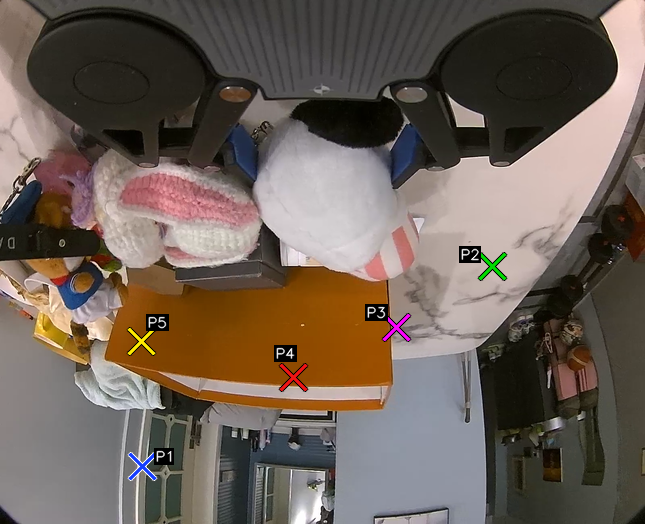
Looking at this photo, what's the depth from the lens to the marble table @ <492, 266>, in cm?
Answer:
28.4
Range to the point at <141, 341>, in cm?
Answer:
24.7
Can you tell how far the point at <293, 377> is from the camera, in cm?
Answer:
21.6
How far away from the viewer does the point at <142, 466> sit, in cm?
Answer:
92.9
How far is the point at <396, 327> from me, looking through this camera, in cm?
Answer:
42.1
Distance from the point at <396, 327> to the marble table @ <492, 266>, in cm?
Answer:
18.1
